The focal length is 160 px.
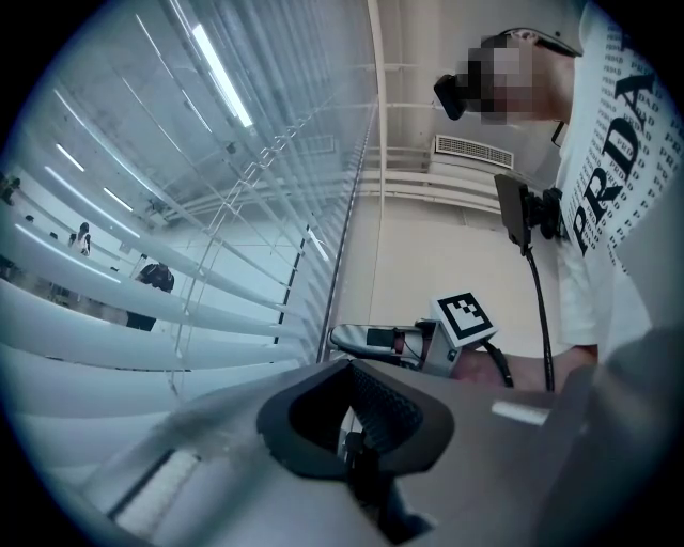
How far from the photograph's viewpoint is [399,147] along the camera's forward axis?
1.435 metres

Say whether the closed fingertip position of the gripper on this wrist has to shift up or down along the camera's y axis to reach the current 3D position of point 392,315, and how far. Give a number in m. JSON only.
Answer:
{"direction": "down", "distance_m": 0.312}

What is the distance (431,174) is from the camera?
4.335 feet

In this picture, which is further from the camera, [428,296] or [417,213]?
[417,213]

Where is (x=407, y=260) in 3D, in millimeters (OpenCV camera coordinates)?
(618, -150, 1572)

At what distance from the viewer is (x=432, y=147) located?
1.219 meters

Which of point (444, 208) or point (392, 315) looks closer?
point (392, 315)

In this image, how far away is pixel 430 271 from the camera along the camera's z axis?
1.502m

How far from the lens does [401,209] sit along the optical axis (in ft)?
6.046

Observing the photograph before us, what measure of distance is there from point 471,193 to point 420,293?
4.200ft

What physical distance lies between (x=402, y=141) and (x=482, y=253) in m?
1.570

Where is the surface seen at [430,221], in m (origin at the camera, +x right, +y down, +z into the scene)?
(0.994, -0.636, 1.747)

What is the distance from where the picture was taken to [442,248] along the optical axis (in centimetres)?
159.0

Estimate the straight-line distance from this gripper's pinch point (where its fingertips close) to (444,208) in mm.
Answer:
2303

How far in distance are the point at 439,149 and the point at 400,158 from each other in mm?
504

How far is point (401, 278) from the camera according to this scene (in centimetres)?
150.4

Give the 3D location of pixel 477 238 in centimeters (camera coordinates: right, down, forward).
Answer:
(155.8, -43.3, 159.8)

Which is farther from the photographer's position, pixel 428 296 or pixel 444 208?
pixel 444 208

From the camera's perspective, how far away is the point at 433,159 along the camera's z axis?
1.270 m

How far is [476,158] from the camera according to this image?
1089 millimetres

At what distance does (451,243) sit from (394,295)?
0.926 metres

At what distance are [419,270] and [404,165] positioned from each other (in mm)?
1239

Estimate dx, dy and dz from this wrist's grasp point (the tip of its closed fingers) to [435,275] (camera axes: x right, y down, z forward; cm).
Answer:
(87.3, -5.2, 137.4)

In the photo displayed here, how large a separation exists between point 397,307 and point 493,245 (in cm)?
147.5
